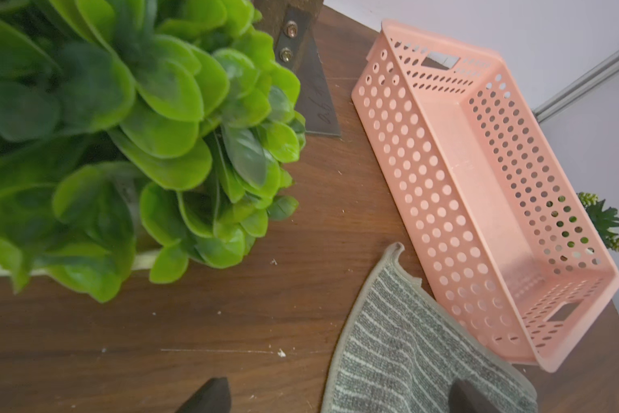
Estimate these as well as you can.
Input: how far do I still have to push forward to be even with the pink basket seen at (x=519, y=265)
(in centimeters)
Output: approx. 25.1 centimeters
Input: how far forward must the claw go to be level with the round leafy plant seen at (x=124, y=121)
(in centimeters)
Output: approx. 2.0 centimeters
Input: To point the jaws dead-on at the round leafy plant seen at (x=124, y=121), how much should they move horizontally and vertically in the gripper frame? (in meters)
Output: left 0.061 meters and up 0.076 meters
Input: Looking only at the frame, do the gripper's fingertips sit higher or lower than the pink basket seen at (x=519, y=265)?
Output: lower
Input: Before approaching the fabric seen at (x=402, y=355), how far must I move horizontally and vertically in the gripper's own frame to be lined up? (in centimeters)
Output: right 6.1 centimeters and down 12.7 centimeters
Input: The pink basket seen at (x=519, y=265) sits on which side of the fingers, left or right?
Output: right
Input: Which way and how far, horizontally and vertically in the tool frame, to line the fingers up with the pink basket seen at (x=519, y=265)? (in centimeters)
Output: right 25.6 centimeters and down 13.7 centimeters
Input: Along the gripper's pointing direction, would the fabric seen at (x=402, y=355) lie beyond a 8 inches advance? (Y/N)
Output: N
